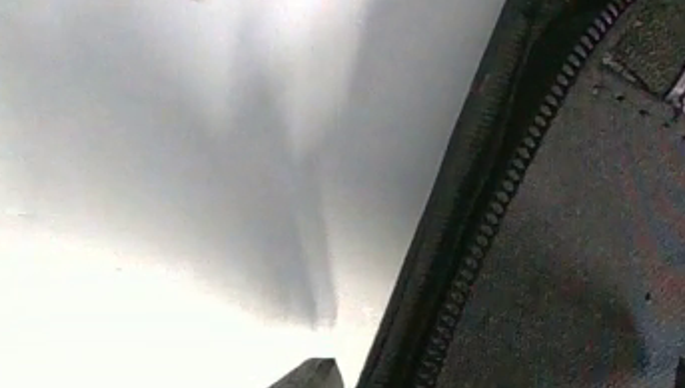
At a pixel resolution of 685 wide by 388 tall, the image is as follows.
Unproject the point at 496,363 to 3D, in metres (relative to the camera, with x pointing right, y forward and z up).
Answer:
(0.025, 0.138, -0.028)

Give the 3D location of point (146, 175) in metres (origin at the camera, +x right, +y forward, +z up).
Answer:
(-0.028, 0.137, 0.002)

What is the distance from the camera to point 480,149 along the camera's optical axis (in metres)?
0.131

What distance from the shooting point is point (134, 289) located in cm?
14.6

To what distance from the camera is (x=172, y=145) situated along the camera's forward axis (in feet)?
0.444

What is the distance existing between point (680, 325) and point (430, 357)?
0.051m

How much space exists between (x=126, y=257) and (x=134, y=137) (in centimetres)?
2.0

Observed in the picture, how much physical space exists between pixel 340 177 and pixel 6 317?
0.181ft

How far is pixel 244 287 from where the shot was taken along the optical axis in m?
0.150

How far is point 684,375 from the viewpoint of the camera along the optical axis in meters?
0.134

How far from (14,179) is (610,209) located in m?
0.089

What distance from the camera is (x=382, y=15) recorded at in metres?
0.132

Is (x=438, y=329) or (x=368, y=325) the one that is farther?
(x=368, y=325)

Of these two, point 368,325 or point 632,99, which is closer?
point 632,99

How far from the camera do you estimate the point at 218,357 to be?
15.5cm

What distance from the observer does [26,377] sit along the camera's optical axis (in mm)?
150

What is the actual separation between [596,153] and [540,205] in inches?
0.49

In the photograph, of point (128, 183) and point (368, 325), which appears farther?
point (368, 325)

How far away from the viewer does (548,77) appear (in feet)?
0.423

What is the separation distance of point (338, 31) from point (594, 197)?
0.048 meters

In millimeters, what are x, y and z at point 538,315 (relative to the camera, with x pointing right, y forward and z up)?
(32, 139, -20)
